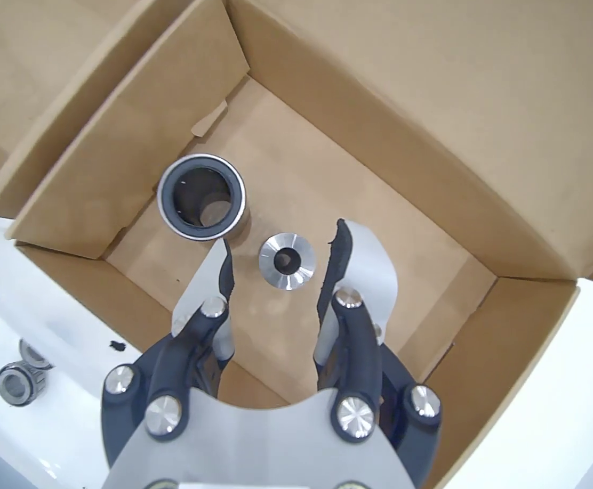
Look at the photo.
Find the distance between pixel (522, 193) and the camera. 15.4 centimeters
How far is pixel (303, 216) away from pixel (522, 193)? 14.4 centimeters
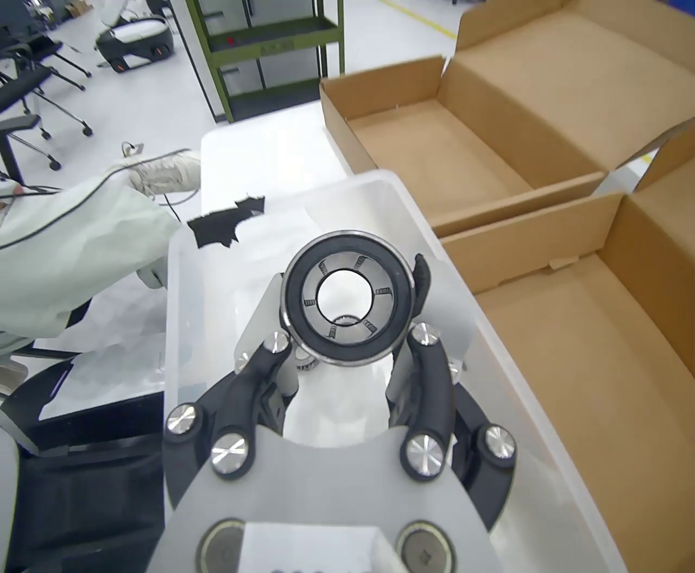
Find the distance between pixel (560, 128) and the camera. 27.0 centimeters
How far is pixel (368, 20) away from pixel (276, 22)? 156.3 centimeters
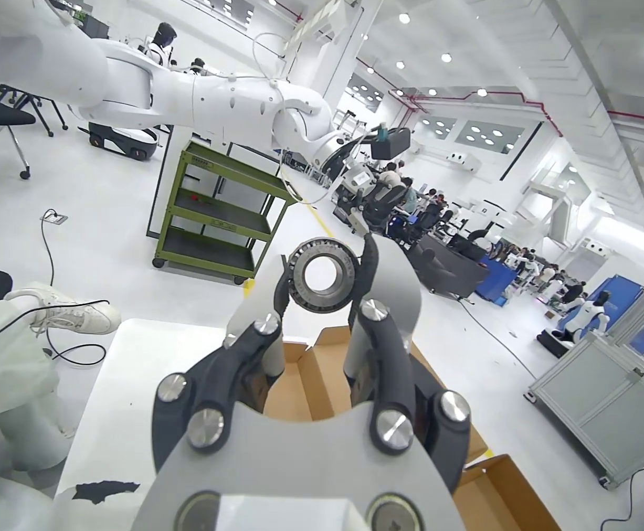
Find the distance between pixel (136, 389) and the camera. 43.9 centimeters
How far is pixel (520, 152) away from pixel (577, 134)? 111.9 centimeters
